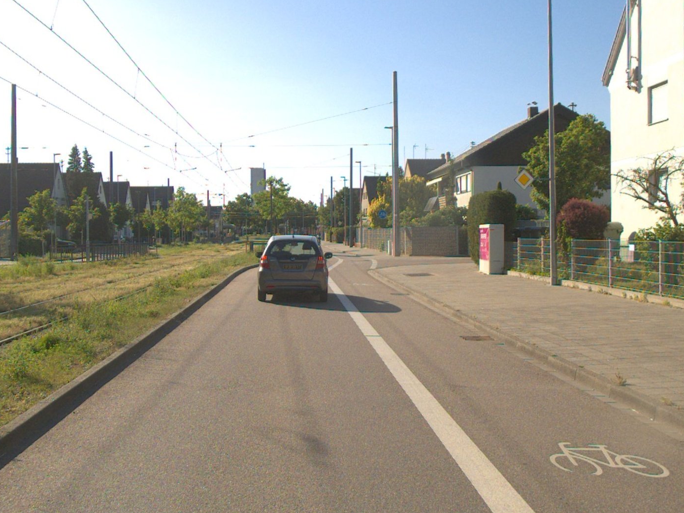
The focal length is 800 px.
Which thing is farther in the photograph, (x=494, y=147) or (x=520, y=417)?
(x=494, y=147)

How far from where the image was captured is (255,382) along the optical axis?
8.73m

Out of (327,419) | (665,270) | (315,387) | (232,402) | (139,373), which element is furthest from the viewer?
(665,270)

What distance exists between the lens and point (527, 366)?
1005 centimetres

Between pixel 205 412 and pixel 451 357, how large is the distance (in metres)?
4.57

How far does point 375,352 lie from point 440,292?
9.93m

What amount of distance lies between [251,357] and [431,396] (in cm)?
310

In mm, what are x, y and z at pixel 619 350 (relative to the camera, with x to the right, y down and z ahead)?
(3563, 1154, 10387)

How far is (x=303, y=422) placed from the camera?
696 centimetres

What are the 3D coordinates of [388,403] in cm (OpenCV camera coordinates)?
(45, 136, 779)

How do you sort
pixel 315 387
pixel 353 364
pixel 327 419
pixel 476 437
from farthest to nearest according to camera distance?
pixel 353 364 > pixel 315 387 > pixel 327 419 > pixel 476 437

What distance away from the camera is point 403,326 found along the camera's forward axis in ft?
46.9

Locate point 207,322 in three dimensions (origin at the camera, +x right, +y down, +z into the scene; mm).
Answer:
(-2460, 1151, 14460)

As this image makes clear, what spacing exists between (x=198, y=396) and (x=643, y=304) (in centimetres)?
1067

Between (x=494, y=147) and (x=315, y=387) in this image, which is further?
(x=494, y=147)

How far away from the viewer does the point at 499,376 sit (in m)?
9.37

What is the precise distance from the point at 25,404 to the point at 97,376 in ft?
4.29

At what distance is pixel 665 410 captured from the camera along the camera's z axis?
7.23 metres

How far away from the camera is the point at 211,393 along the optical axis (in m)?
7.96

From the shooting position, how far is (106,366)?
909 centimetres

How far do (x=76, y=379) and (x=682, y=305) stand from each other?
11579 millimetres

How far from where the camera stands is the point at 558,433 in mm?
6697

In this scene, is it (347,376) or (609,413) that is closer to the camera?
(609,413)
